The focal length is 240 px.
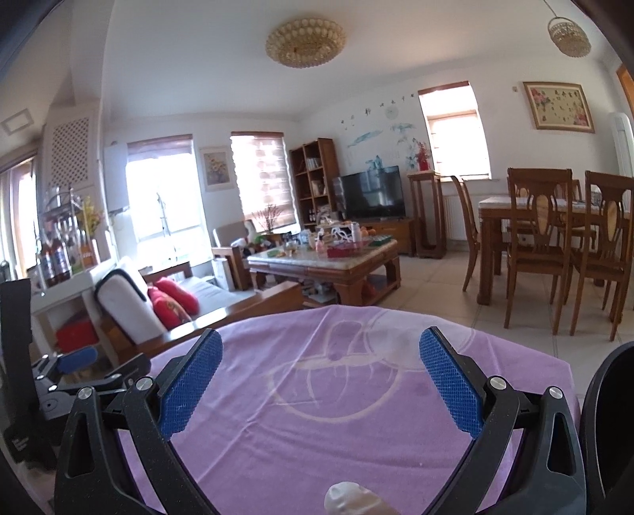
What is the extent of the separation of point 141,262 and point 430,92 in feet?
15.281

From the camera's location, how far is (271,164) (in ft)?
13.469

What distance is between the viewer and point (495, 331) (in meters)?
1.232

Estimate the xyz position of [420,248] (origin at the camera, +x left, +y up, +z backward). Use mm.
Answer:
(-1324, 221, -3001)

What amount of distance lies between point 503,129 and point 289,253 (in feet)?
10.089

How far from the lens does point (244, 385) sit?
10.76 inches

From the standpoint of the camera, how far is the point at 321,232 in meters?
2.443

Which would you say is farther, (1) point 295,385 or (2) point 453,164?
(2) point 453,164

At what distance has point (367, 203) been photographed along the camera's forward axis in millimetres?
3591

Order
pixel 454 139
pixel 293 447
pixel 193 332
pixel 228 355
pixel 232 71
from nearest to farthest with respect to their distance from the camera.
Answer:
pixel 293 447 → pixel 228 355 → pixel 193 332 → pixel 232 71 → pixel 454 139

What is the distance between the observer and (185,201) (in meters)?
3.139

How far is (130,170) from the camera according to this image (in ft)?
8.142

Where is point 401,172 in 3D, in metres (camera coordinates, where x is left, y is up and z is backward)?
(-1.227, 1.364, -3.295)

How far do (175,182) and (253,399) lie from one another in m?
3.677

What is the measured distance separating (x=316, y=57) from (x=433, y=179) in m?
1.949

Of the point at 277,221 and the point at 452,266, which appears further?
the point at 277,221

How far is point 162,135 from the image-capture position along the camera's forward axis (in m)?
2.724
